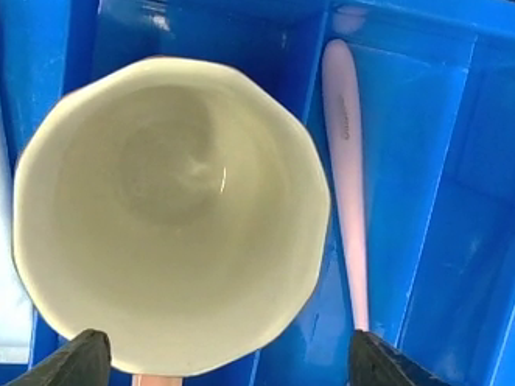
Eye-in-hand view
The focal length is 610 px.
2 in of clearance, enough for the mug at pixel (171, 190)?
No
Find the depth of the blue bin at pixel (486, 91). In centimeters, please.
Approx. 24.7 cm
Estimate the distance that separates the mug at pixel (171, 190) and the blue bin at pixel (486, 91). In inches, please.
Approx. 5.3 in
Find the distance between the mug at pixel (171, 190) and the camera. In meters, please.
Approx. 0.252 m
